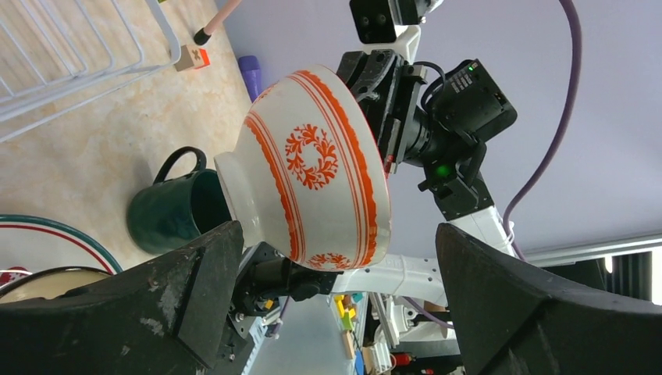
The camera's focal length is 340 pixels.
The dark green mug is how far from the camera? Round it.
Answer: 33 centimeters
Should you shift left or right to be lined up with the dark green mug?
Answer: left
Is the bowl near (x=302, y=176) located at the right of the gripper, in this picture?
Answer: no
i need the depth for the bowl near (x=302, y=176)
Round it.
Answer: 14 centimeters
